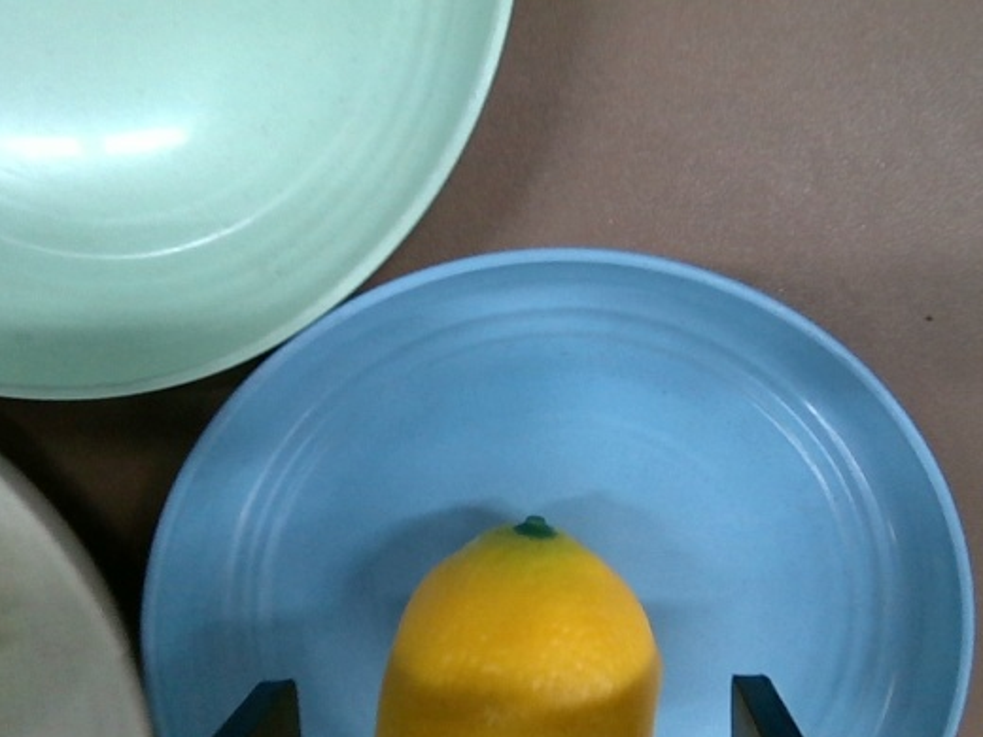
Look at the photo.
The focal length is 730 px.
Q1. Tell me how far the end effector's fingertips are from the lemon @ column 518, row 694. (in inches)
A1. 1.3

